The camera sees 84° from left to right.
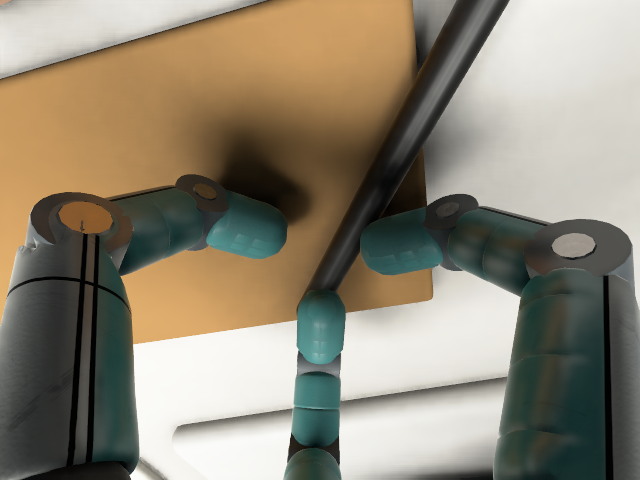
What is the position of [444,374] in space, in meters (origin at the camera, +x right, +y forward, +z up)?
(0.071, 0.201, -0.076)

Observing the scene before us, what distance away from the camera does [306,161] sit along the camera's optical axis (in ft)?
0.38

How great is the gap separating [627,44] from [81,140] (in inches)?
6.59

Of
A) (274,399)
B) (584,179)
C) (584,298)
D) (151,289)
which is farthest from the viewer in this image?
(274,399)

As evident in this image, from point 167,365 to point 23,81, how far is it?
0.500 feet

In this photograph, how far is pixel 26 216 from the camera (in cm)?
13.0

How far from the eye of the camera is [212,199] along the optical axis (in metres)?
0.10

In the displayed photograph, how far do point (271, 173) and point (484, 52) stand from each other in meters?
0.07

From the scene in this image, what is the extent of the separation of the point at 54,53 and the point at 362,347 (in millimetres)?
173

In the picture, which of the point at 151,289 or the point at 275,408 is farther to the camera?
the point at 275,408

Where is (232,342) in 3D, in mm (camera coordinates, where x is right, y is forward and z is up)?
(-46, 187, -54)

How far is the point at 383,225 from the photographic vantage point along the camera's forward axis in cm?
10.8

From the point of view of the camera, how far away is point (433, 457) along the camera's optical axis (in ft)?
0.75

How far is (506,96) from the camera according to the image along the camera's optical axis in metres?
0.11

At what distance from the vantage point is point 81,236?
67mm

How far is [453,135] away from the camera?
120 millimetres

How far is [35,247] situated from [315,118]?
3.01 inches

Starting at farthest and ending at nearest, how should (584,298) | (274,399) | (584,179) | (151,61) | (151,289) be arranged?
(274,399), (151,289), (584,179), (151,61), (584,298)

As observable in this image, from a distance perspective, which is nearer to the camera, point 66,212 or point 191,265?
point 66,212

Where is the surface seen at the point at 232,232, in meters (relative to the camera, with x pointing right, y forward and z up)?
(-0.025, 0.103, 0.002)

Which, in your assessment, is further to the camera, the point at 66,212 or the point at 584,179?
the point at 584,179

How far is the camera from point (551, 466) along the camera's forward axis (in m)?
0.05

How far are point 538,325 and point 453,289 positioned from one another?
0.10m
